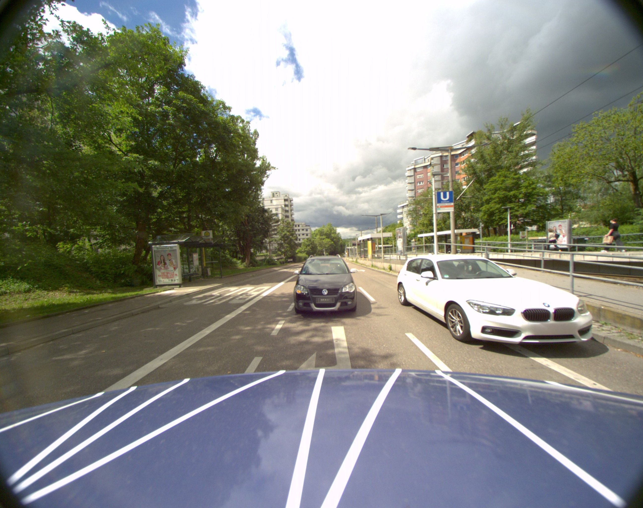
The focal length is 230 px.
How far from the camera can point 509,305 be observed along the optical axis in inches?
132

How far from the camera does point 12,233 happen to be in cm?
764

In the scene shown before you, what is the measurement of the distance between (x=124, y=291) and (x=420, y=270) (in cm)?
1511

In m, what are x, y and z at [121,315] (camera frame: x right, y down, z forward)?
(-5.93, 1.73, 6.66)

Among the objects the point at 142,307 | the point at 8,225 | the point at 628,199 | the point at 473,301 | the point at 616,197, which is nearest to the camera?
the point at 473,301

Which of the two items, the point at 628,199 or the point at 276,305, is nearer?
the point at 276,305

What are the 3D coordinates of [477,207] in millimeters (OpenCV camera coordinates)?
(33732, -10634, 49359)

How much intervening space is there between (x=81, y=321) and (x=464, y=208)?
54.2 metres

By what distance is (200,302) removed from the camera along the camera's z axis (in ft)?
28.6

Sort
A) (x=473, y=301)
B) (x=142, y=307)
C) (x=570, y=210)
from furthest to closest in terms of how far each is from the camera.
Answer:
1. (x=570, y=210)
2. (x=142, y=307)
3. (x=473, y=301)

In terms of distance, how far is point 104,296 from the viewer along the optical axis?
11.0 m

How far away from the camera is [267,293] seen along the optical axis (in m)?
10.2

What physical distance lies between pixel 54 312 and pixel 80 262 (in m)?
9.23

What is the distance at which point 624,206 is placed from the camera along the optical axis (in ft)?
93.5

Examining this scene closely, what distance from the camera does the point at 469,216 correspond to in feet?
144

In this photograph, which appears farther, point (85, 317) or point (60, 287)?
point (60, 287)

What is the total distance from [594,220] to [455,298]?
146 feet

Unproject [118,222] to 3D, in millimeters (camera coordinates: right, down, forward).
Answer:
(-7480, -1239, 8275)

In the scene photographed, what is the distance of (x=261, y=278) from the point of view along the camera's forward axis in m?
17.5

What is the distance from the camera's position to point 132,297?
31.4 feet

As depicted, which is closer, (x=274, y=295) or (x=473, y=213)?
(x=274, y=295)

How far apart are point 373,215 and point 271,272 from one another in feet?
105

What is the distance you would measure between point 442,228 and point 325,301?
55.8 meters
